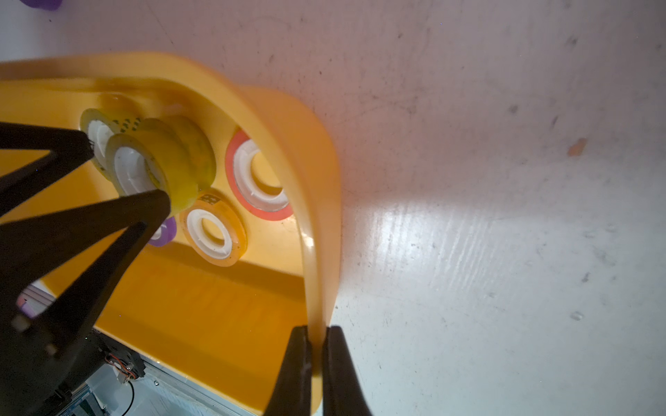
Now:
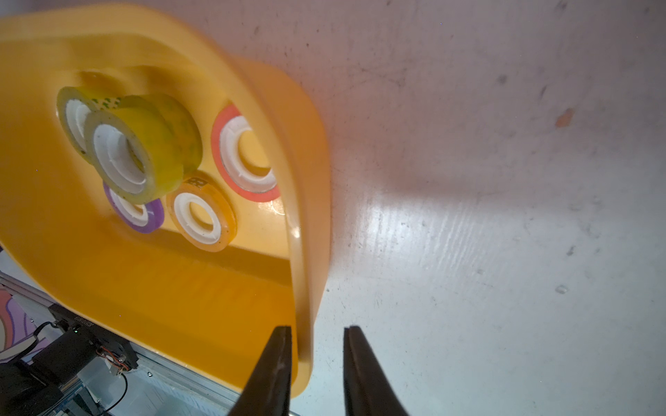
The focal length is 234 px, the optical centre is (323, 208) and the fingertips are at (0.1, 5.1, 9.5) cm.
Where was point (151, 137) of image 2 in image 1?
[168, 158]
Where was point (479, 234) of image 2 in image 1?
[491, 258]
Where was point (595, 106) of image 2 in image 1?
[608, 137]
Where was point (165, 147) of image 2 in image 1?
[181, 167]
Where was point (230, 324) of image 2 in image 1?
[239, 340]
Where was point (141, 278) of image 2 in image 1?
[152, 291]
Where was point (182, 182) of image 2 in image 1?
[196, 200]
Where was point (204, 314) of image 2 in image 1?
[214, 329]
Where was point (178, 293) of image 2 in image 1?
[188, 306]
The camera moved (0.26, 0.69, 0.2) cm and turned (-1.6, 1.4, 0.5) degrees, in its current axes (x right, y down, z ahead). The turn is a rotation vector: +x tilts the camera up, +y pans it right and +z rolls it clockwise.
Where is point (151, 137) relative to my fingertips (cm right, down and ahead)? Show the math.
Same point in image 1: (168, 158)
Lens distortion: small, but non-square pixels can throw off triangulation
Depth by eye ~ 12.8 cm
Right of the camera ~ -9.5 cm
Down from the camera ~ -3.6 cm
Offset = (right, down, depth) - fingertips = (-9.5, -3.6, 12.8) - (0.1, 5.1, 9.5) = (-9.6, -8.7, 3.3) cm
Between the fingers? no
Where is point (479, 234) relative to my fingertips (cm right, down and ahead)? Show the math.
Same point in image 1: (491, 258)
Lens distortion: small, but non-square pixels can throw off triangulation
Depth by eye ~ 11.5 cm
Right of the camera = (x - centre x) * depth / focal length = (479 - 323) * 11.5 / 234 = 7.7 cm
Down from the camera = (y - centre y) * depth / focal length = (234 - 208) * 11.5 / 234 = 1.3 cm
Offset = (right, down, depth) - fingertips = (7.7, 1.3, 11.5) - (0.1, 5.1, 9.5) = (7.6, -3.8, 2.0) cm
Between the fingers? no
